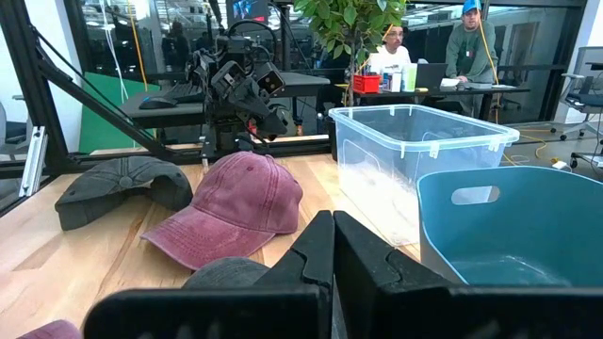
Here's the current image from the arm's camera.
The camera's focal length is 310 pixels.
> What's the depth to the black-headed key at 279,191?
not in frame
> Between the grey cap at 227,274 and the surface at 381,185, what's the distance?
22.2 cm
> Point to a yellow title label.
not in the image
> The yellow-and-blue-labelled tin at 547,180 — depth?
no yellow-and-blue-labelled tin in view
